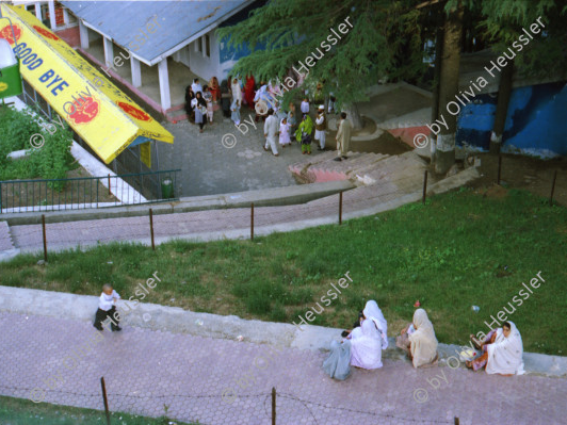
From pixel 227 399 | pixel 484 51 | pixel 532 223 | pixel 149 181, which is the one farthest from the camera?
pixel 484 51

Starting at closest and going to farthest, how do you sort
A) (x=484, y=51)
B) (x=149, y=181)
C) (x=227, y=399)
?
(x=227, y=399)
(x=149, y=181)
(x=484, y=51)

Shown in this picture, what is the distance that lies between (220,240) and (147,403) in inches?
188

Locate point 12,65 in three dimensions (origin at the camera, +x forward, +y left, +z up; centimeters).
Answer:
(894, 354, 192)

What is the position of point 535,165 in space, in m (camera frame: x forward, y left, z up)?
(16.52, -6.11, 1.14)

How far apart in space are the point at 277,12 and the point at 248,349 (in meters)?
8.45

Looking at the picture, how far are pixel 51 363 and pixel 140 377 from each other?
4.75 ft

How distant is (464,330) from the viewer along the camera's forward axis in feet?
35.0

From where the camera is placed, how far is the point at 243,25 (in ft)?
52.2

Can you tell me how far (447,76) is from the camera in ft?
51.9

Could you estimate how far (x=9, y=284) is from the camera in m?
12.1

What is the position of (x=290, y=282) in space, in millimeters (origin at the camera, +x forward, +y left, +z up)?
(12171, -124, -1254)

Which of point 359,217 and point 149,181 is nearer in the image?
point 359,217

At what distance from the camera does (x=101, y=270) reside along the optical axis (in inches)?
489

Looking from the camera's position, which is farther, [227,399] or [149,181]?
[149,181]

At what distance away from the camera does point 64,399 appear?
31.4 feet

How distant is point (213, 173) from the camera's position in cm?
1938

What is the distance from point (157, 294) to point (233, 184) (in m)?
7.31

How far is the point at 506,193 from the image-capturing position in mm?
15149

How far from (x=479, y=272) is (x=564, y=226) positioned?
2.67 meters

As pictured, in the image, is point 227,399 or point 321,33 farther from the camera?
point 321,33

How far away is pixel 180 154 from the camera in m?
20.3

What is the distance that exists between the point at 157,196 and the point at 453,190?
7616 mm
